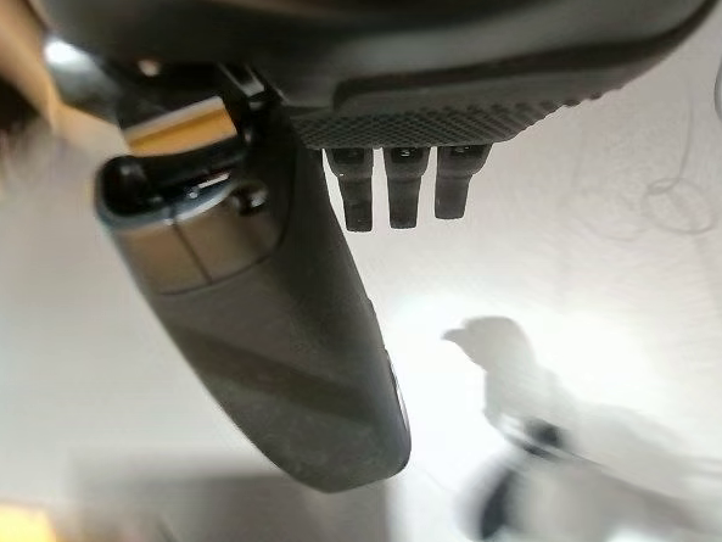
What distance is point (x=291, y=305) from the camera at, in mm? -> 62mm.
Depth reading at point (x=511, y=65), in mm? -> 51mm.
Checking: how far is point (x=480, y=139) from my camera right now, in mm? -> 79mm.
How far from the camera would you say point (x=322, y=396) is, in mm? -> 76mm.
